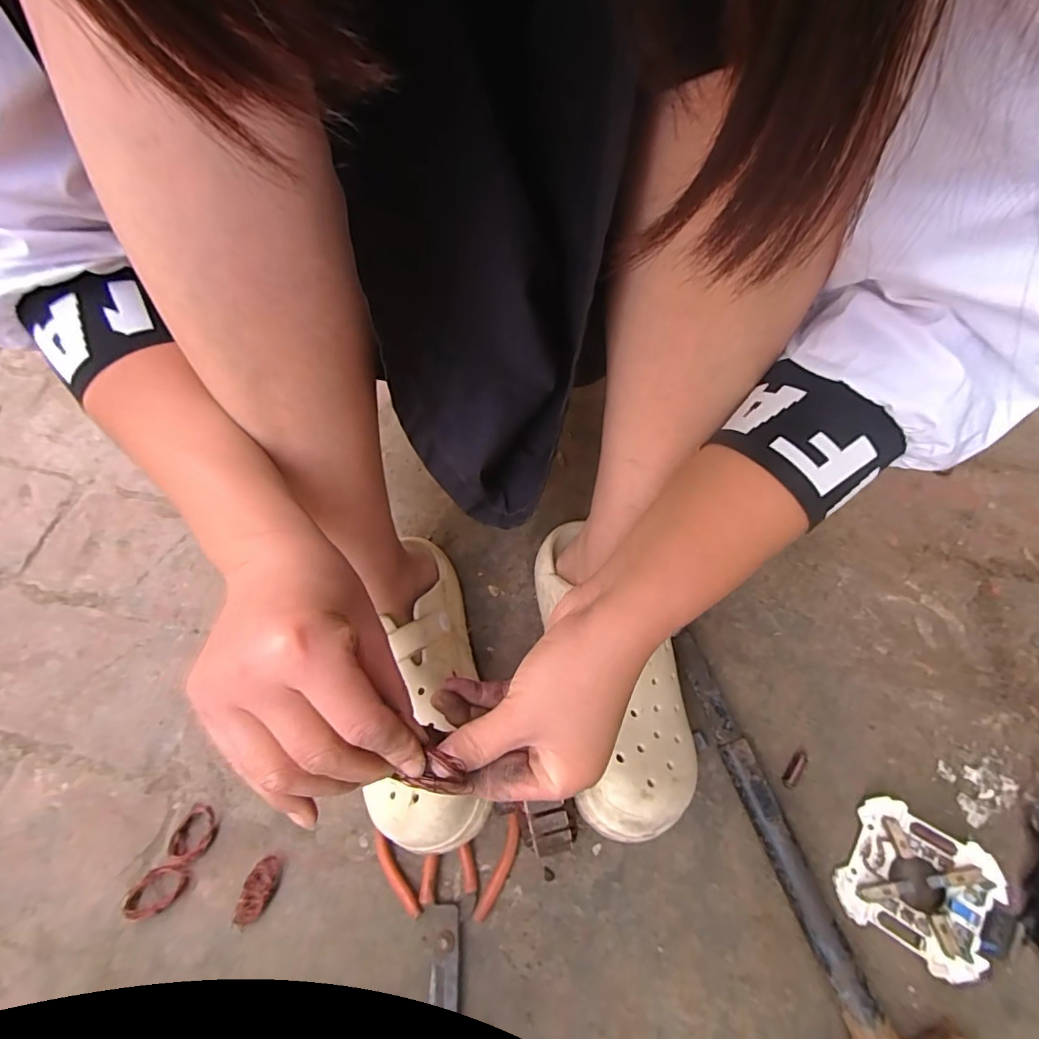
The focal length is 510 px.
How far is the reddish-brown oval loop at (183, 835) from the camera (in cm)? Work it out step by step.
Endpoints: (213, 809), (176, 861)
Physical size ≈ 5.0 cm
Apparent size = √((213 - 176)² + (861 - 809)²) = 64 px
Distance = focal length · physical size / apparent size = 510 · 5.0 / 64 = 39.8 cm
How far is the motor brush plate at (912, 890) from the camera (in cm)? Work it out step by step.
Endpoints: (855, 840), (1011, 946)
Physical size ≈ 13.6 cm
Apparent size = √((1011 - 855)² + (946 - 840)²) = 189 px
Distance = focal length · physical size / apparent size = 510 · 13.6 / 189 = 36.7 cm
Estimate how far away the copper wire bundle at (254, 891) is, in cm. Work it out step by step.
Endpoints: (276, 855), (240, 927)
Physical size ≈ 6.1 cm
Apparent size = √((276 - 240)² + (927 - 855)²) = 80 px
Distance = focal length · physical size / apparent size = 510 · 6.1 / 80 = 38.9 cm
